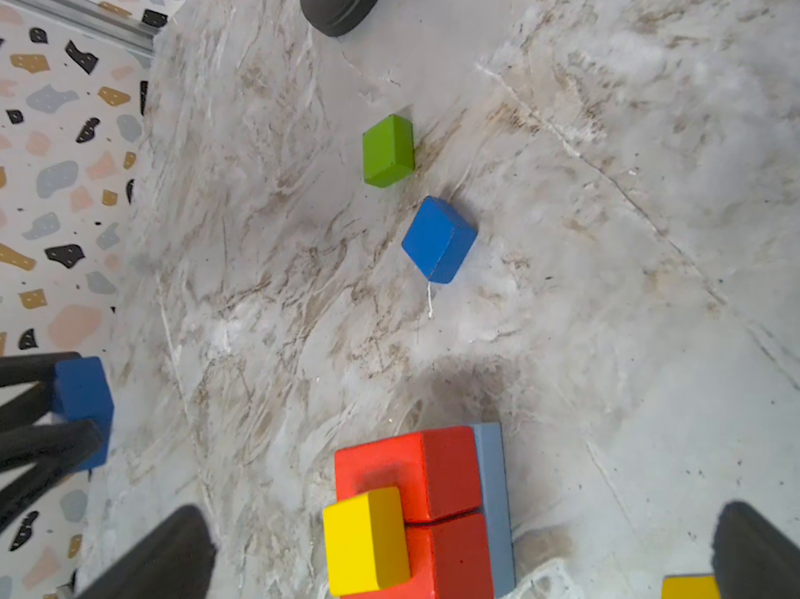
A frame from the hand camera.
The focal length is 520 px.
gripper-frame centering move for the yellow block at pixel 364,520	left by 3 cm, down by 8 cm
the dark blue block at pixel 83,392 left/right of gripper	left
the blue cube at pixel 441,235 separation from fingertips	16 cm
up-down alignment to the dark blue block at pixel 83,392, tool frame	down by 5 cm
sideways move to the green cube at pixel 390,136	left by 4 cm
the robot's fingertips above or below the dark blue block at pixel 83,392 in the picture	below
